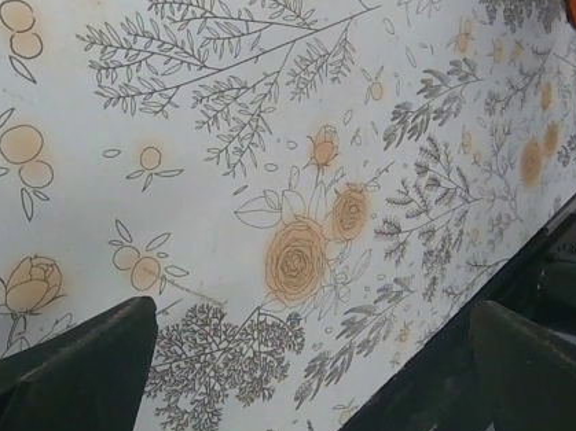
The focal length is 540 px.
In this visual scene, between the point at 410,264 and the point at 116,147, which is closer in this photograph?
the point at 116,147

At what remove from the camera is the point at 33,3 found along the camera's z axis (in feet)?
0.54

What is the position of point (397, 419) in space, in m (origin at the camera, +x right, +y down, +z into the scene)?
(0.070, 0.131, 0.334)

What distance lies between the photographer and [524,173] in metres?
0.41

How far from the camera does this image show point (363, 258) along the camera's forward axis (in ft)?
0.95

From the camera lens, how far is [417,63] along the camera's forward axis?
0.982 feet

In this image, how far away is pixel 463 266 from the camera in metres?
0.37

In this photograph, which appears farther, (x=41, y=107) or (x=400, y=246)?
(x=400, y=246)

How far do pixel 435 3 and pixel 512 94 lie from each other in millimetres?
115

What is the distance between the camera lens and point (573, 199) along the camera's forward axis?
510 mm

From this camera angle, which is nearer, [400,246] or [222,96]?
[222,96]

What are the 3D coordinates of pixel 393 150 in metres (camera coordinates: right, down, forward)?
(0.058, -0.035, 0.294)

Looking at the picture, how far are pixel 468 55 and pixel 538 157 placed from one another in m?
0.14

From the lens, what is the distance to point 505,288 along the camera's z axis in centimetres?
41.6

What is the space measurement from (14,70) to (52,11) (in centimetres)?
2.2

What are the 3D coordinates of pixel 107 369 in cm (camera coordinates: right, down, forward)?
(-3.9, 3.4, 11.8)

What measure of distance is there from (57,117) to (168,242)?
59 mm

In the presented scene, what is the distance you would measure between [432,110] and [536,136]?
0.512ft

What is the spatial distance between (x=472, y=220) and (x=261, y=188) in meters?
0.19

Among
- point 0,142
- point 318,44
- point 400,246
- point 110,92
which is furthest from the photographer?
point 400,246

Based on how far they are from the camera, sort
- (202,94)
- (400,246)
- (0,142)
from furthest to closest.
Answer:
1. (400,246)
2. (202,94)
3. (0,142)

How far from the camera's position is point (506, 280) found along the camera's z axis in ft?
1.38

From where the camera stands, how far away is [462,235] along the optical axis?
1.177 ft
